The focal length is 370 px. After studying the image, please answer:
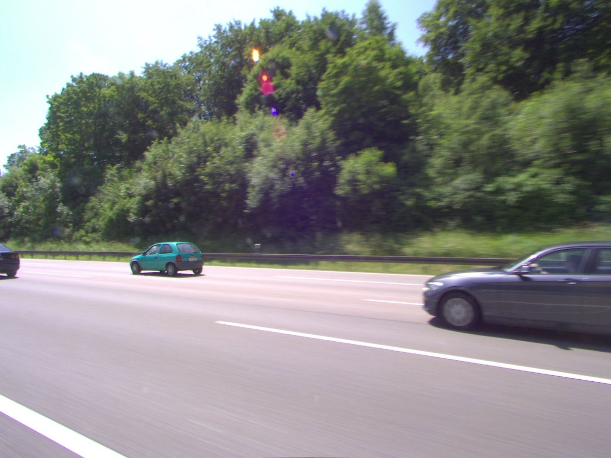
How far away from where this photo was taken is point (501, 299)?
5.73 m

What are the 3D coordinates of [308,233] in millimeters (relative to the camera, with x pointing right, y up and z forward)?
(204, -310, 26156)

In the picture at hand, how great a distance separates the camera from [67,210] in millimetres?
43292

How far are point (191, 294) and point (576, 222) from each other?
18.6 m

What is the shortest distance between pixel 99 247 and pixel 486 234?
34.2 metres

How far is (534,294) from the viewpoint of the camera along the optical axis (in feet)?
18.1

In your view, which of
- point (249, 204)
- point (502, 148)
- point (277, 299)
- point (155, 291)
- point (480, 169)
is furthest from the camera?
point (249, 204)

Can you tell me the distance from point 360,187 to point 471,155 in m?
8.93

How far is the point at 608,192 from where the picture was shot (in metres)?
18.3

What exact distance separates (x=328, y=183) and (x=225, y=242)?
30.7 feet

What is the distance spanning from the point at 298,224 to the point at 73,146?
44227 mm

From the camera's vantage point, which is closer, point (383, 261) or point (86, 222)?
point (383, 261)

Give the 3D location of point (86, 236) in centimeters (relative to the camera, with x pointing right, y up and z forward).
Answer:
(-2364, -78, 4063)

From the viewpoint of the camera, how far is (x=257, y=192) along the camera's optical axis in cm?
2583

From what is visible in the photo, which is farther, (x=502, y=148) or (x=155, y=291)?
(x=502, y=148)

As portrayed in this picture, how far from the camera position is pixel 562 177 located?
19848mm

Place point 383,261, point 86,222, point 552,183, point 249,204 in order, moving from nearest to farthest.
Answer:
point 383,261 < point 552,183 < point 249,204 < point 86,222

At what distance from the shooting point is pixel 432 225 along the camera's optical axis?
22553mm

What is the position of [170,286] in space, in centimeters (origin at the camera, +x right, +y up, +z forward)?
(-435, -180, 1209)

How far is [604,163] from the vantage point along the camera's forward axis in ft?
61.1

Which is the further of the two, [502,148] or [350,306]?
[502,148]

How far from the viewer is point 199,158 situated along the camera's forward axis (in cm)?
3300

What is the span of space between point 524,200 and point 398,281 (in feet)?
34.7
